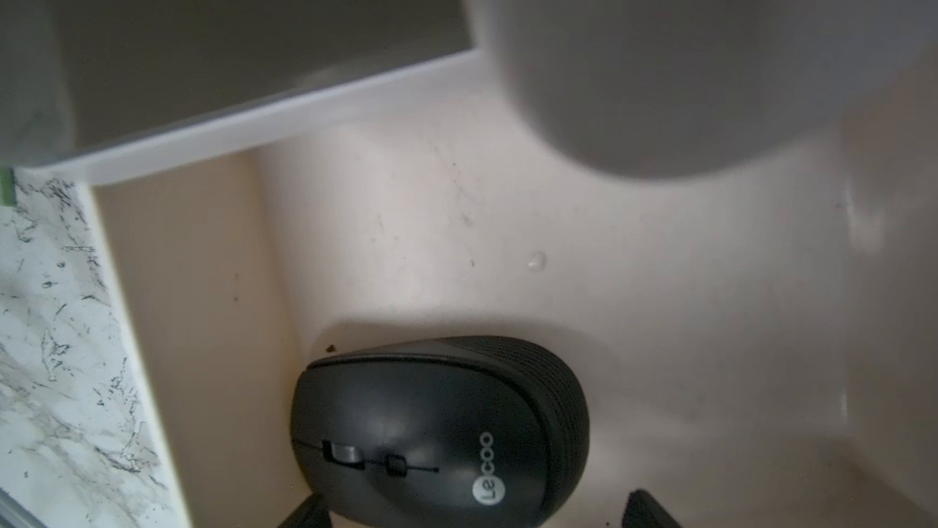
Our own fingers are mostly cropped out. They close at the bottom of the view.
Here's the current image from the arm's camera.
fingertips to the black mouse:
2.5 cm.
